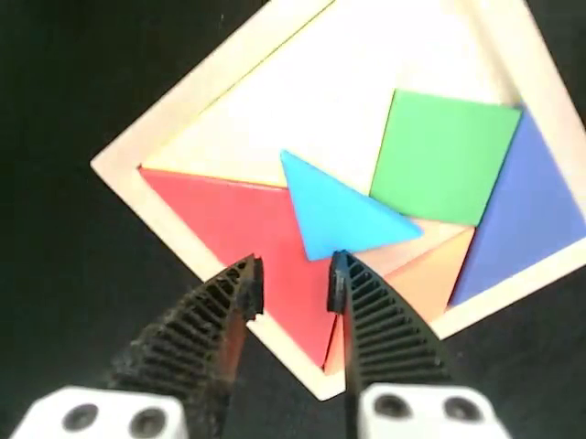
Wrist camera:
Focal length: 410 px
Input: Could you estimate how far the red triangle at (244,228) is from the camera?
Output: About 13.3 centimetres.
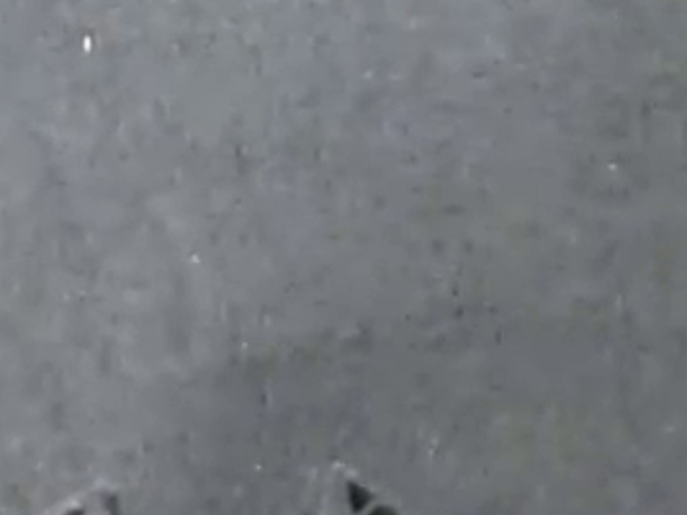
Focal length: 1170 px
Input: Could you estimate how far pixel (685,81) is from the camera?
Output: About 16.1 centimetres.
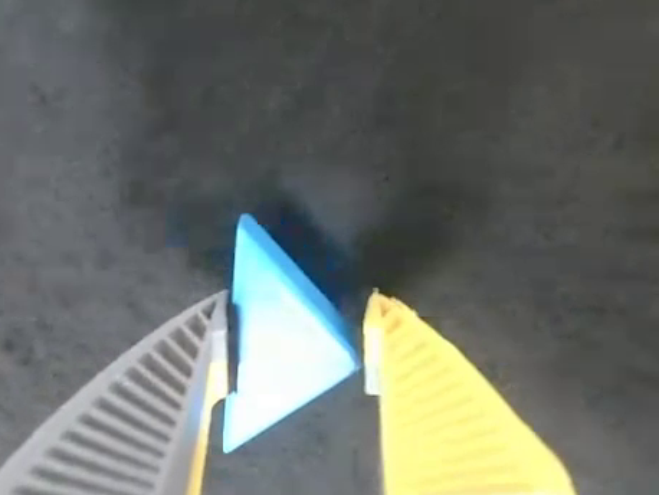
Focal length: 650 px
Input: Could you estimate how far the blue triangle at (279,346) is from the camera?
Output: About 12.1 centimetres.
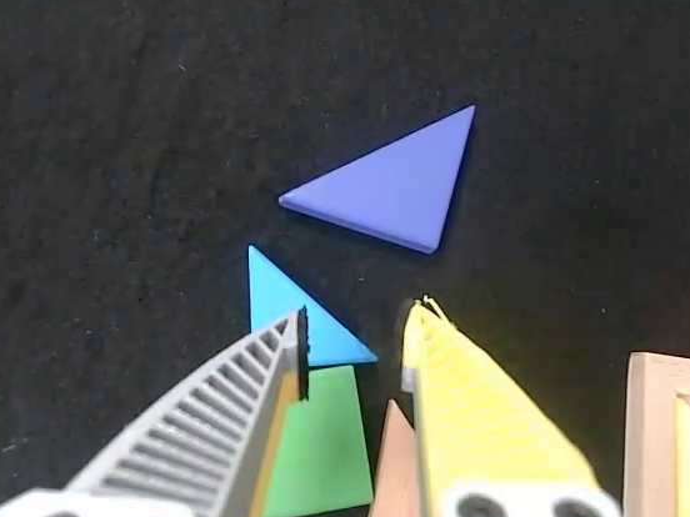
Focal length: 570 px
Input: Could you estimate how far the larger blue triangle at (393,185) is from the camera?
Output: About 16.5 centimetres.
